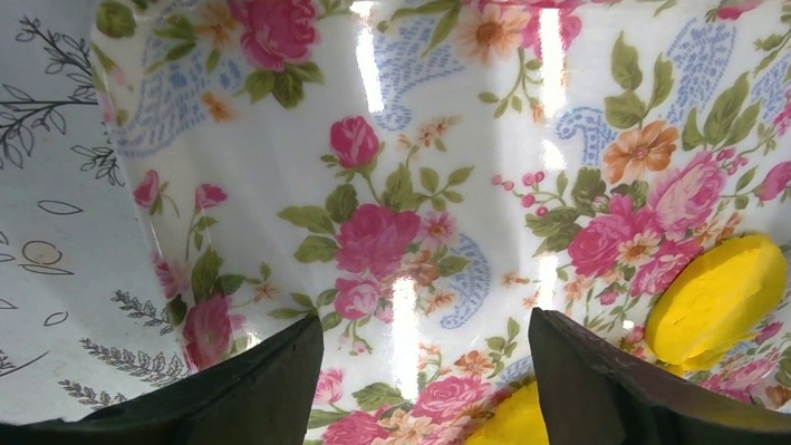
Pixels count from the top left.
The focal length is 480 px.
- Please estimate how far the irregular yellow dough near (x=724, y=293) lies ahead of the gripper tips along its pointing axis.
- Roughly 1.2 in
